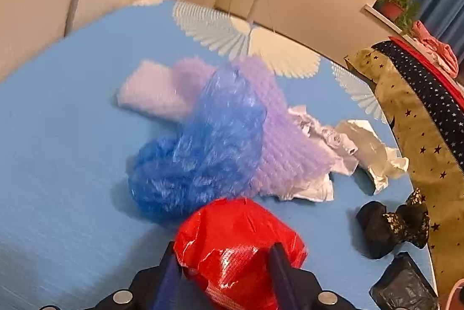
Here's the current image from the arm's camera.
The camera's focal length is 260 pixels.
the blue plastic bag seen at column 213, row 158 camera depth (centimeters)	14
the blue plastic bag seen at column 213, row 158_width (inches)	2
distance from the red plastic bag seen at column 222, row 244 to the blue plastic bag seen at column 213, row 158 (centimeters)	5
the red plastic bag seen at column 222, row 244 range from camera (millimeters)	116
